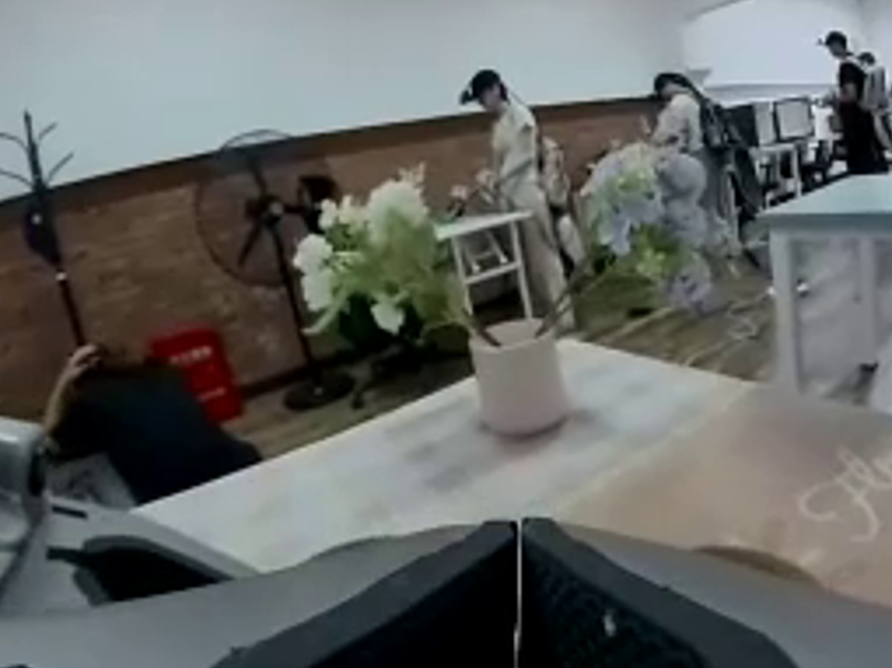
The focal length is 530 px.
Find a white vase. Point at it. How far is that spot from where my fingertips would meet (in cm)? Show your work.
Where the fingertips would meet: pixel (486, 516), depth ~ 10.7 cm
White vase: pixel (519, 368), depth ~ 47.2 cm
Forward = object depth - fingertip depth = 47.2 - 10.7 = 36.5 cm
Right of the fingertips ~ 0.7 cm
Down from the fingertips ~ 3.9 cm
Distance = sqrt(forward**2 + right**2 + down**2) = sqrt(36.5**2 + 0.7**2 + 3.9**2) = 36.7 cm
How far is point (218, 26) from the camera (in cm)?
252.3
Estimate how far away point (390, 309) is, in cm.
57.4
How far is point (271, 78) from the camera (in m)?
2.711
